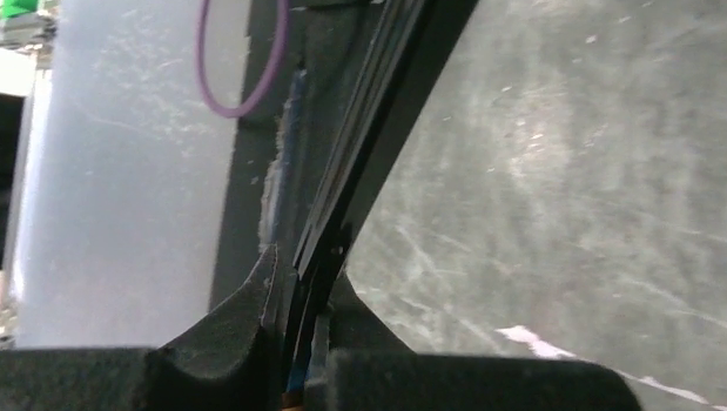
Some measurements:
point x=149, y=118 z-depth (millimetres) = 468
depth gap point x=235, y=149 vs point x=597, y=197 (millimetres) = 147
camera depth of point x=229, y=341 (millimetres) = 80
